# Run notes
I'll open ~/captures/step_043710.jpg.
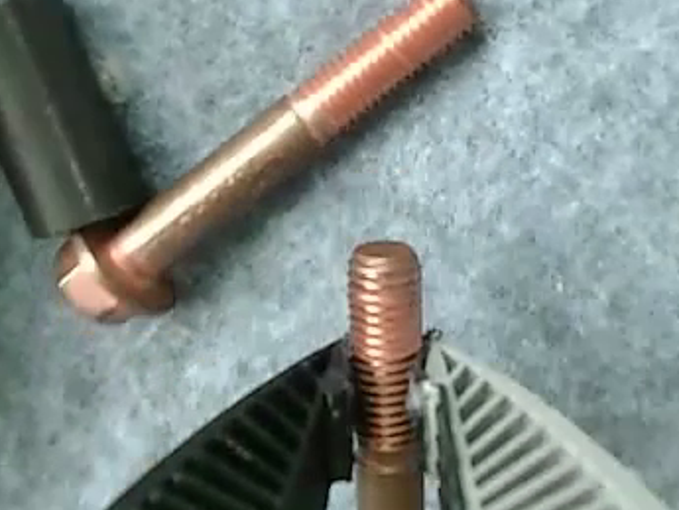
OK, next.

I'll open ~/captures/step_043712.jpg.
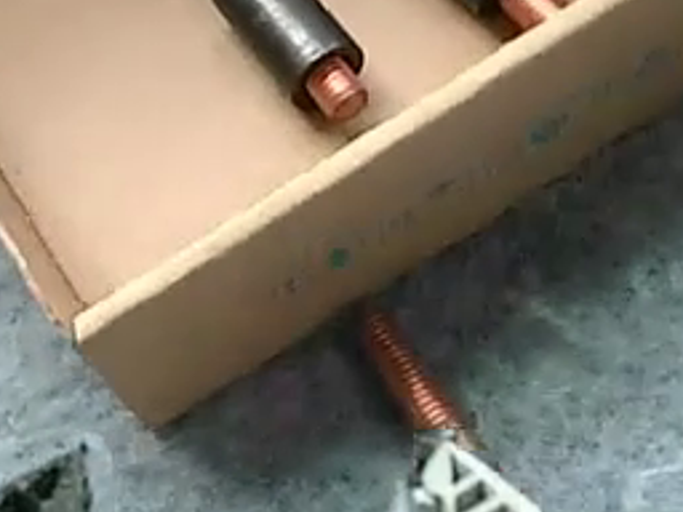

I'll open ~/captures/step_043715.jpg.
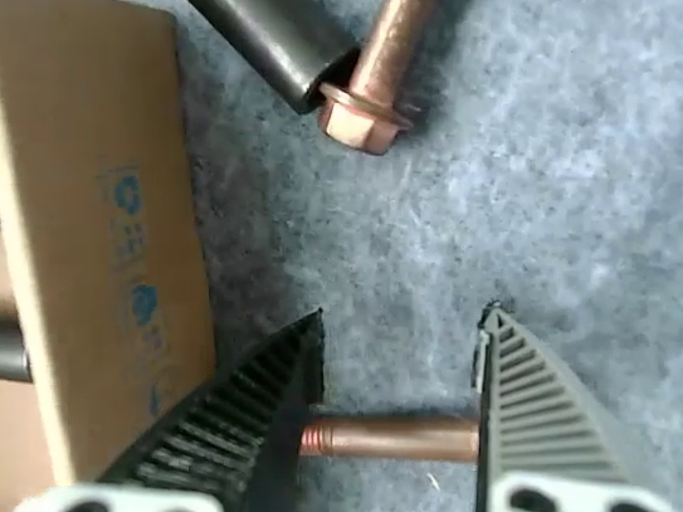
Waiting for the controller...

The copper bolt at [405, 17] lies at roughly 4.2 inches from the camera.
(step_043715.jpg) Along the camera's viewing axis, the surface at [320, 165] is 5.1 inches out.
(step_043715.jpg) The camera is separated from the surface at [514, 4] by 4.3 inches.
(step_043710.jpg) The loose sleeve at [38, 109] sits 5.1 inches from the camera.
